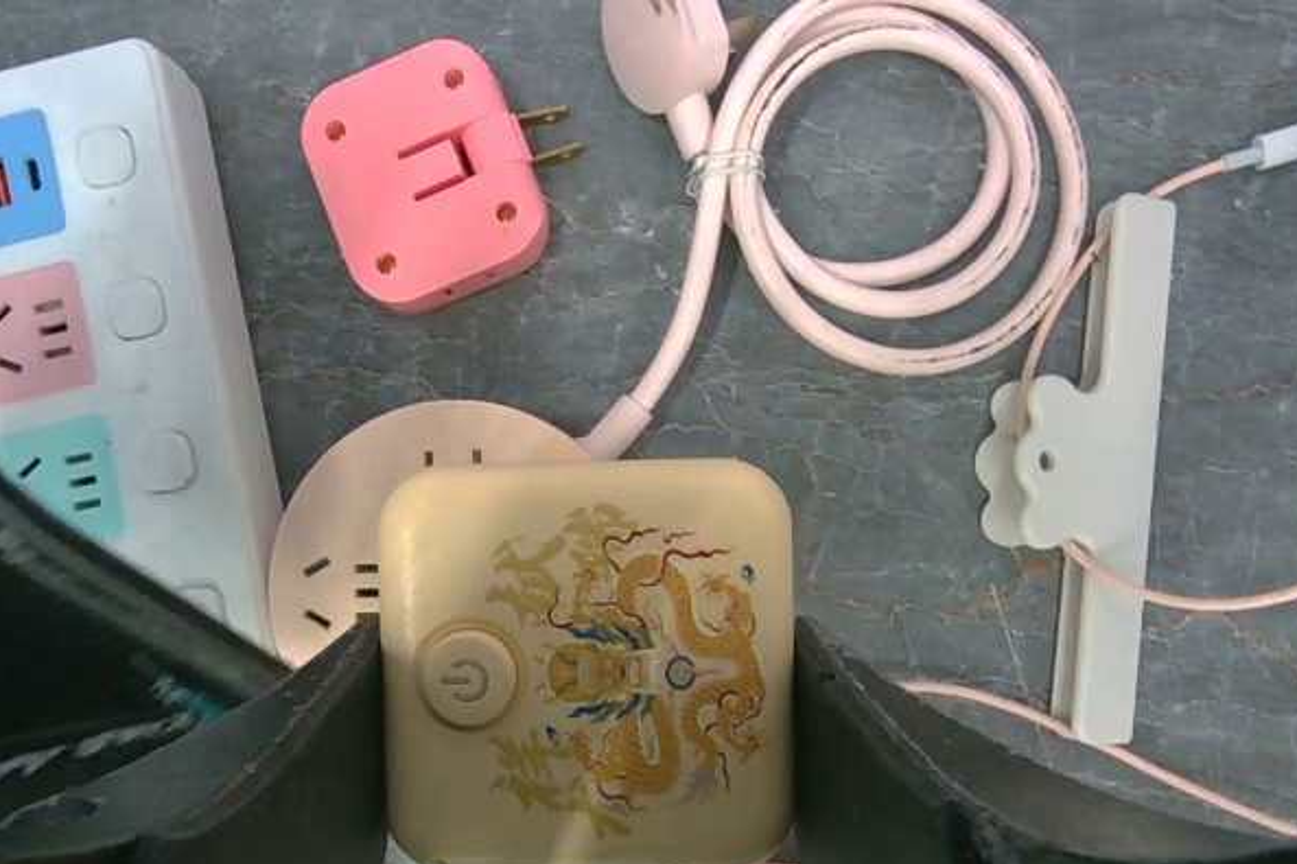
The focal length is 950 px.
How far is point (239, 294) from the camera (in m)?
0.279
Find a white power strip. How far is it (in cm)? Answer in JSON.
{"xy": [57, 154], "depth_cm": 25.1}
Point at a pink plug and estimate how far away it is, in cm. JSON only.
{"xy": [412, 132], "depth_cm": 25.8}
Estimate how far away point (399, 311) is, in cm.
27.5
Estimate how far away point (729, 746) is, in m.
0.126
